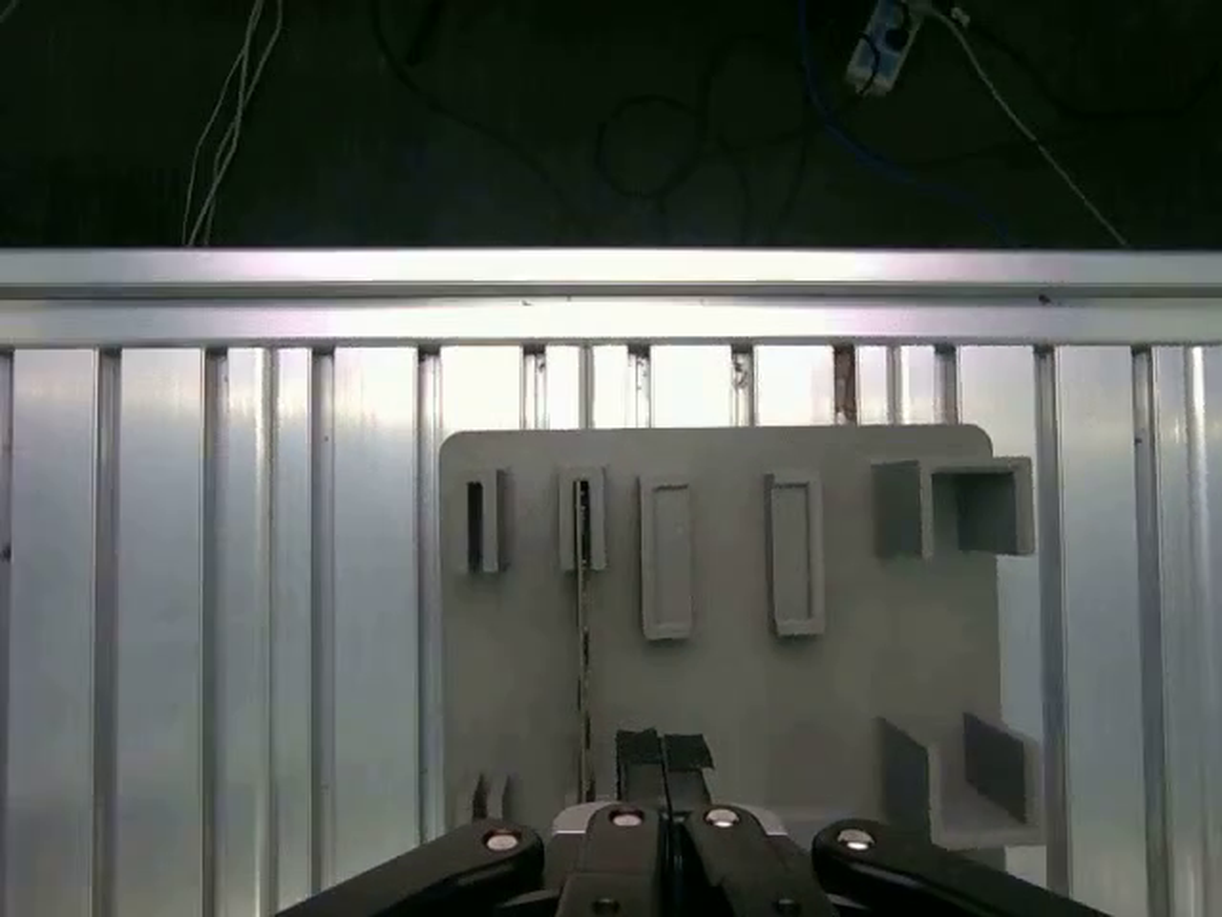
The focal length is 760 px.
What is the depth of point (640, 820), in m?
0.12
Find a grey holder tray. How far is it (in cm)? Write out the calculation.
Location: (791, 581)
Edges: (445, 644), (996, 635)
Size in the image = sqrt((996 - 445)**2 + (644 - 635)**2) = 551 px
True size ~ 20.6 cm
Distance = focal length * true size / size in the image = 760 * 20.6 / 551 = 28.4 cm
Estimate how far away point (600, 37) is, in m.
1.14
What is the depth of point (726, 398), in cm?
28.9
